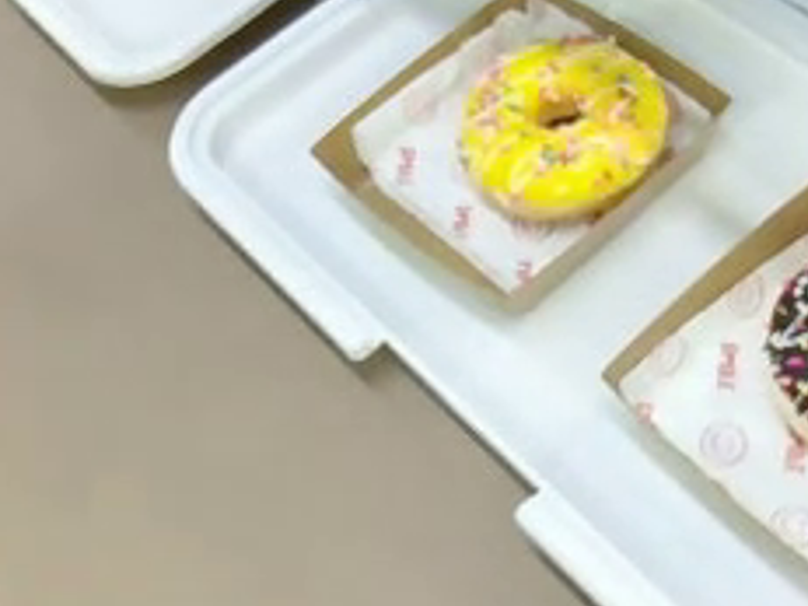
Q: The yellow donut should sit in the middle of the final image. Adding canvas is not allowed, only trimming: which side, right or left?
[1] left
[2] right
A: [1]
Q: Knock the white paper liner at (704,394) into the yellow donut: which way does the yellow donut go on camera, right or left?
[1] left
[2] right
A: [1]
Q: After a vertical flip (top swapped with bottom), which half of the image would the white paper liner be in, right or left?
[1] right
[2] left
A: [1]
